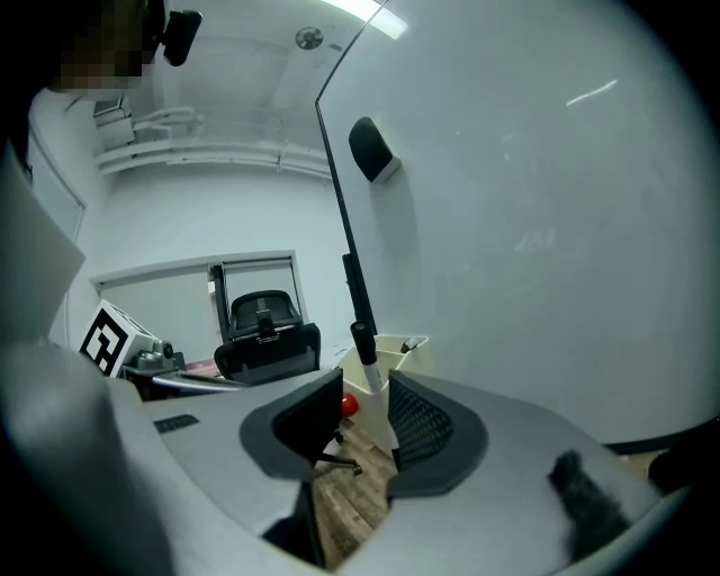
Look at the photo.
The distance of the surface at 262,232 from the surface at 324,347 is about 4.4 feet.
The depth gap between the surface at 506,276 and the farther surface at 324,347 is 4.7 feet.
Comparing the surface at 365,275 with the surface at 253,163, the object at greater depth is the surface at 253,163.
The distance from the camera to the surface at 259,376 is 2.2 feet.
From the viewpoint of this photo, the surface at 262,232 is 5.2 feet away.
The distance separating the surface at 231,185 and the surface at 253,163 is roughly 1.1 feet.
